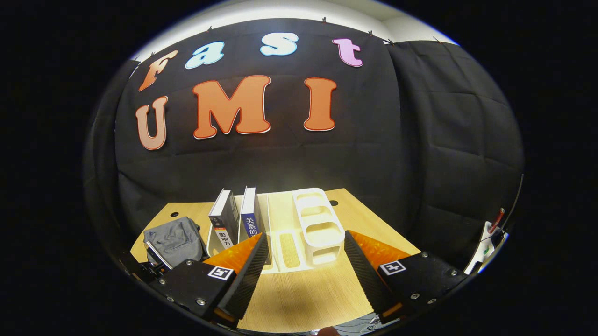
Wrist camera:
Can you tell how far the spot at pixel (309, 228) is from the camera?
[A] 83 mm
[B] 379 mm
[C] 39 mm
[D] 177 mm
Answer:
[B] 379 mm
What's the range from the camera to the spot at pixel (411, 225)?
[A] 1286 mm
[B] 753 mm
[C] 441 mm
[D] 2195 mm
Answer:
[B] 753 mm
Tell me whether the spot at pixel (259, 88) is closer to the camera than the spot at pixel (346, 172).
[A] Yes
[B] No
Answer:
[A] Yes
